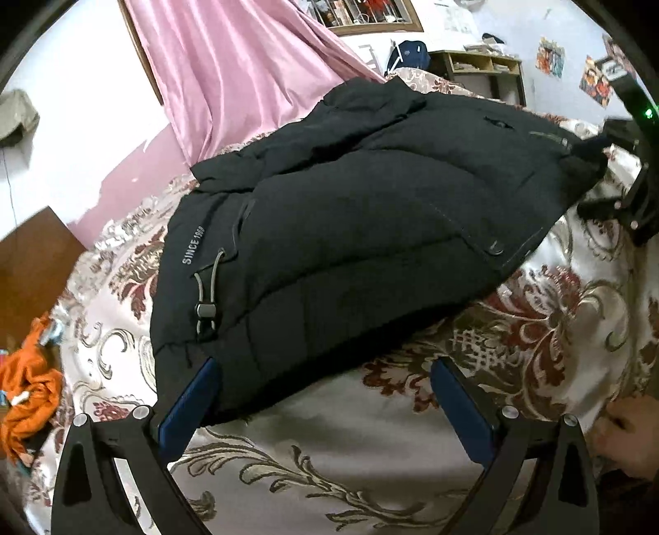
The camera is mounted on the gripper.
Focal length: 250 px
which is nearer, the spot at (466, 281) or the spot at (268, 240)
=> The spot at (466, 281)
Roughly how far is the spot at (246, 141) from the spot at (168, 352) in the actual scene, in centimeters?
=> Roughly 133.0 cm
Depth estimate for the spot at (325, 79), please. Answer in centimeters.
=> Roughly 100.0 cm
